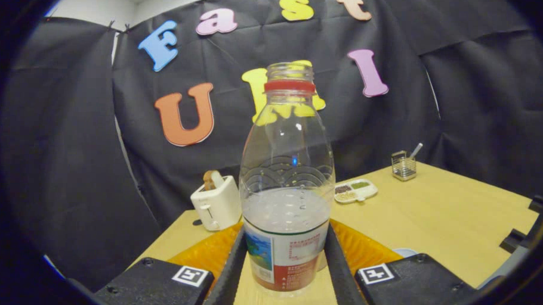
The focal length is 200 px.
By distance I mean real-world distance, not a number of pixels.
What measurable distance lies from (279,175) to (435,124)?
127.9cm

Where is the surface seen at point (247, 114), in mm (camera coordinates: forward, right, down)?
(859, -107, -194)

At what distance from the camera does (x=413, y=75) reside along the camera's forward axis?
848mm

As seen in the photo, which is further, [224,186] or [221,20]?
[221,20]

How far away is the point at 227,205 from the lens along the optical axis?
22.65 inches

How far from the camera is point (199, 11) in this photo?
2.656ft

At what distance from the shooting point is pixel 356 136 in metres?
0.874

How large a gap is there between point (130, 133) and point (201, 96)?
0.455 meters

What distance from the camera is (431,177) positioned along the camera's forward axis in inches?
20.44

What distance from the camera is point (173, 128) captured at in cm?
85.7

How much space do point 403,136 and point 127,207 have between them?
1.523m

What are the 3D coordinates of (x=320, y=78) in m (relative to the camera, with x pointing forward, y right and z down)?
(0.853, 0.228, -0.404)

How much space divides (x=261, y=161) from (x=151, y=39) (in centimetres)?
128.5

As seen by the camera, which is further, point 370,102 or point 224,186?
point 370,102

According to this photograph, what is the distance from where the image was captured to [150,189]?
0.887 metres

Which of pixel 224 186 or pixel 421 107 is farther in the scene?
pixel 421 107

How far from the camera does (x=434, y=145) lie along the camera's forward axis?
0.897 meters

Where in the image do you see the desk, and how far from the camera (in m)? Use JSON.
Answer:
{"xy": [432, 211], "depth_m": 0.354}

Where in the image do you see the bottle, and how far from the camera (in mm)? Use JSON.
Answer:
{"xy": [287, 187], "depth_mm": 103}
